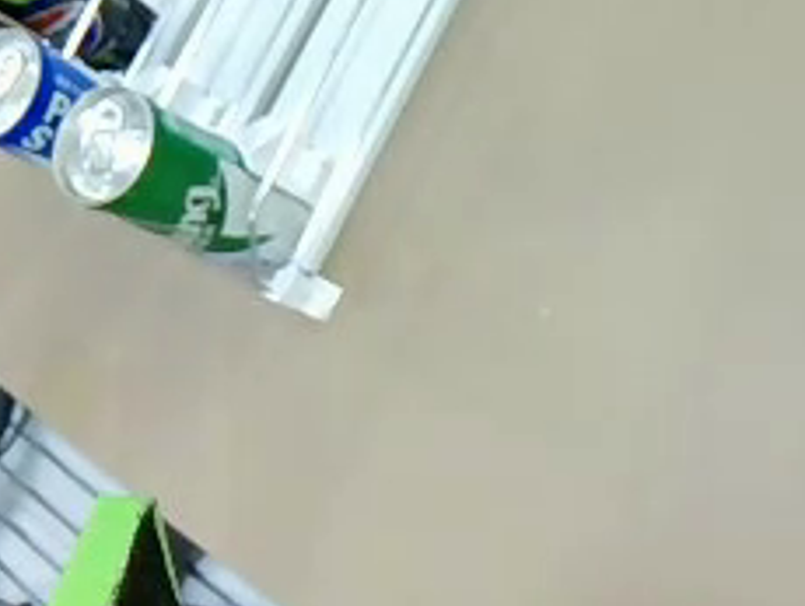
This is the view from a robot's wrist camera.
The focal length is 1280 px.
Judging by the image, how wide do you think the green Chilsung can @ (x=131, y=162) is in inches? Return JSON.
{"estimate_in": 1.8}

Depth reading at the green Chilsung can @ (x=131, y=162) in inches? Return JSON.
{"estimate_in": 19.4}

